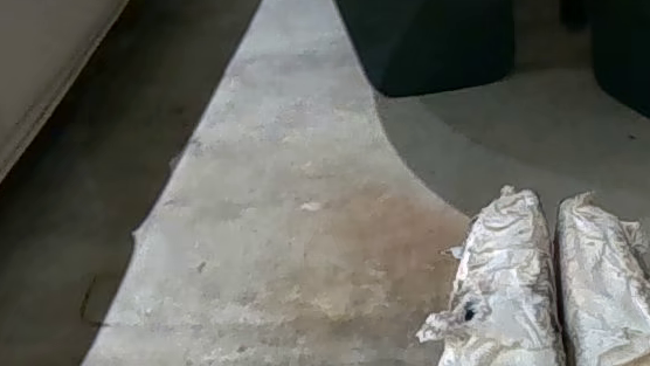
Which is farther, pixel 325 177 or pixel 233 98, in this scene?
pixel 233 98

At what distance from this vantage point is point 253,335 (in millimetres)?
952

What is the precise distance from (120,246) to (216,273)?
0.167 m

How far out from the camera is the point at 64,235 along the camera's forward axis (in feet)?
3.874

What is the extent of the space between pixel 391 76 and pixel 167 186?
0.384 meters

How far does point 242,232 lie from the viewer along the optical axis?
1101 millimetres

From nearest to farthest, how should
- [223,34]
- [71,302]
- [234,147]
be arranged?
[71,302] → [234,147] → [223,34]

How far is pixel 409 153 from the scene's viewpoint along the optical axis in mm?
1150

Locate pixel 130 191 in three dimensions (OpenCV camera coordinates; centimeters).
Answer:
(-28.8, 1.7, 123.1)

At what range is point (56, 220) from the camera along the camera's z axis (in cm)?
121.3

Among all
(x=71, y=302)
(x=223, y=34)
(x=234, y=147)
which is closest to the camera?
(x=71, y=302)

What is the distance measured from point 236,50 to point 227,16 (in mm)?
135

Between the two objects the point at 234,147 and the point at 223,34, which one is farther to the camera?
the point at 223,34

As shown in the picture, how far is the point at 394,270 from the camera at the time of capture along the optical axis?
0.978m

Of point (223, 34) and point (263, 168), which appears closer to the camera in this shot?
point (263, 168)

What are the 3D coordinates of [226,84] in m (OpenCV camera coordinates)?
(-0.165, -0.168, 1.408)

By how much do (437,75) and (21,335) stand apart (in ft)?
2.305

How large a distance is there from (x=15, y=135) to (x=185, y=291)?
30.3 cm

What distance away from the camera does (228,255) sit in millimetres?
1074

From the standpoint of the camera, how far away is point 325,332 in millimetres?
928

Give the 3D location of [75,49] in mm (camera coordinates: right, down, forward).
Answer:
(-356, -190, 1227)

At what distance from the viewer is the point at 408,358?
0.870 meters

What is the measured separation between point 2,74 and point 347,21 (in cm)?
46.2
